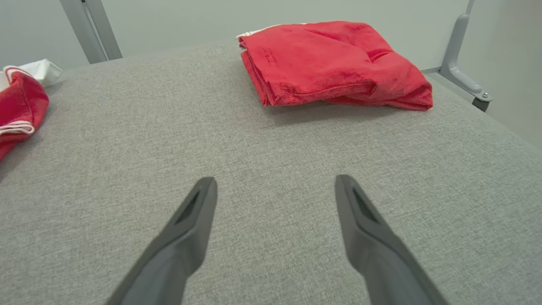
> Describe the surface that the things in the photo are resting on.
They are resting on a flat, light grey surface with a fine, fabric-like texture.
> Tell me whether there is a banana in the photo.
No, there is no banana in the photo.
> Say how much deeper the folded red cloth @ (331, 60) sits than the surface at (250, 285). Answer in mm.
96
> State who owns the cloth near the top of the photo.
The photo can't show who owns that cloth, so I can't tell.
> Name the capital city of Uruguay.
Montevideo
